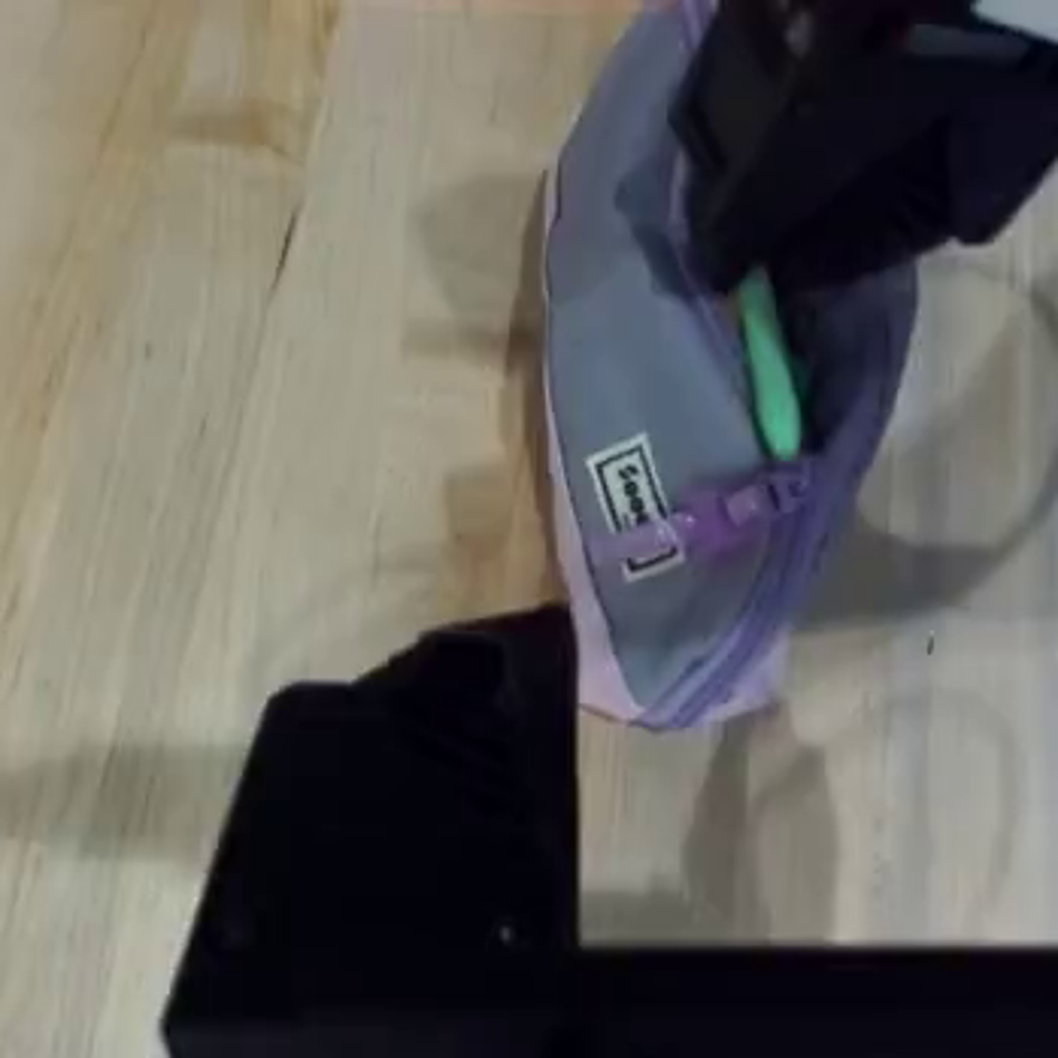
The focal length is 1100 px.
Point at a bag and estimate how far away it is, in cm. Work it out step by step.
Pixel: (692, 519)
Edges: (546, 368), (903, 360)
Size in the image = sqrt((903 - 546)^2 + (368 - 360)^2) = 357 px
Real size ≈ 10.6 cm
Depth = focal length * real size / size in the image = 1100 * 10.6 / 357 = 32.7 cm
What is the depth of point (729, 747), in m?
0.365
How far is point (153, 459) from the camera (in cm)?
34.9
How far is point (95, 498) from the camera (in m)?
0.342
